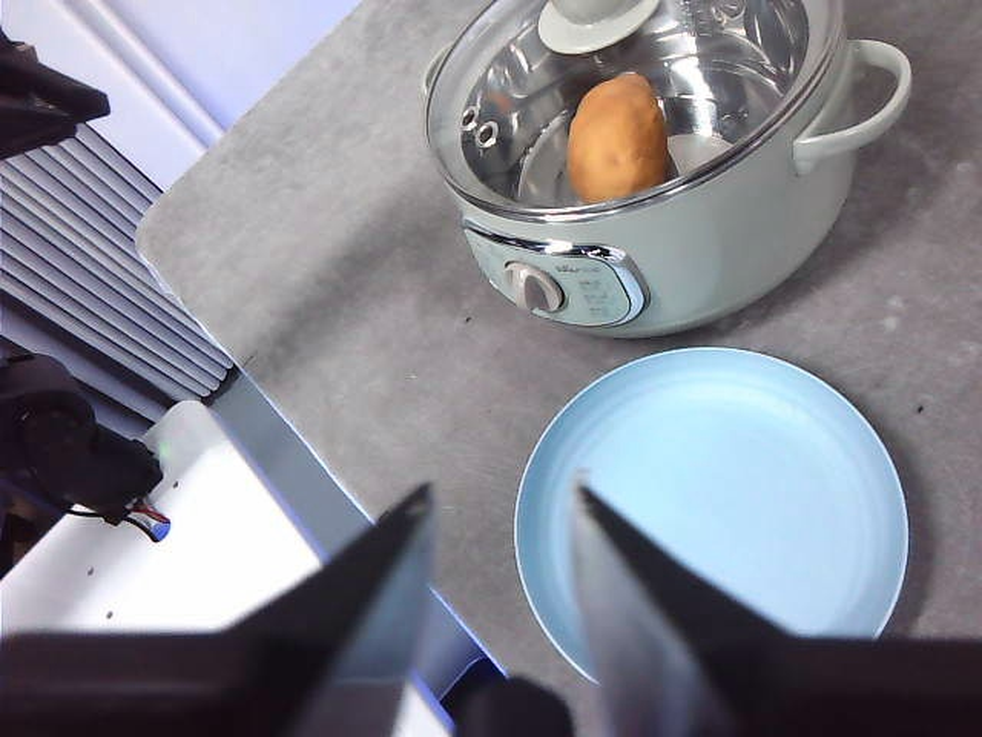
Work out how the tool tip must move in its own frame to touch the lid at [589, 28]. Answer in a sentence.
The displacement from the fingertips to the lid in the end-effector frame is 47 millimetres to the right, 107 millimetres up and 300 millimetres forward.

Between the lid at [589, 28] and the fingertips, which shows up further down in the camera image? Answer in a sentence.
The fingertips are further down in the camera image.

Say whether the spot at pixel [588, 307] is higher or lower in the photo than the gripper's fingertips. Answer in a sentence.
The spot at pixel [588, 307] is higher in the photo.

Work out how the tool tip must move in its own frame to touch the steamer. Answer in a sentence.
The displacement from the fingertips to the steamer in the end-effector frame is 89 millimetres to the right, 10 millimetres up and 239 millimetres forward.

